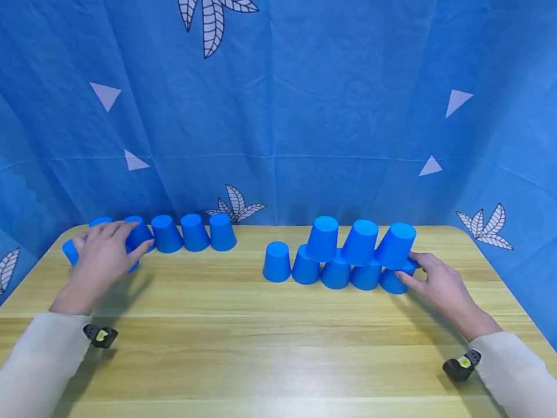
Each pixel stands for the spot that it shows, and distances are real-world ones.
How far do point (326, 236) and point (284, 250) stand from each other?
0.338ft

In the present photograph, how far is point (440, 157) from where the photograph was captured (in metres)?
0.578

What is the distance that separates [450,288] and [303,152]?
37.6 centimetres

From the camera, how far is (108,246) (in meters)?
0.452

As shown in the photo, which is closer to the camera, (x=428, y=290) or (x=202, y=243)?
(x=428, y=290)

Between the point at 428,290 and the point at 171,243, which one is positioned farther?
the point at 171,243

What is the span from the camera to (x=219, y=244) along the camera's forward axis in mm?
648

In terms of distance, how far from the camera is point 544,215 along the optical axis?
511 mm

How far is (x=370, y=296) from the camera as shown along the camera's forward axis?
564 millimetres

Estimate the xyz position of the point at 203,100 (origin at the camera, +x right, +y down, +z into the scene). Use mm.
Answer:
(-132, -212, 501)

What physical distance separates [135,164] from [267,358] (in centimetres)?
49.1

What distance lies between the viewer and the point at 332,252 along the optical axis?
0.531 m

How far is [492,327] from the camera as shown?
1.332ft

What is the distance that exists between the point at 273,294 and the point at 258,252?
0.419 feet

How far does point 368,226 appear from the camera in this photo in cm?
49.0

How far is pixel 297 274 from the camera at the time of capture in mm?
582

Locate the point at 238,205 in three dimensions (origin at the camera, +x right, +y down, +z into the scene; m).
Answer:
(-0.095, -0.010, 0.683)

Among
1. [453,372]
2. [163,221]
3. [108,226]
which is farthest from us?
[163,221]

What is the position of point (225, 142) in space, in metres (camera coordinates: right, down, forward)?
(-0.107, -0.148, 0.569)

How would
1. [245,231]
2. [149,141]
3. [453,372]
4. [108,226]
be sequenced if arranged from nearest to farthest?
1. [453,372]
2. [108,226]
3. [149,141]
4. [245,231]

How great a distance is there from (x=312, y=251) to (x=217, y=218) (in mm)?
226

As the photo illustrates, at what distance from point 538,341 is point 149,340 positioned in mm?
690

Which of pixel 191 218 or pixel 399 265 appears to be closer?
pixel 399 265
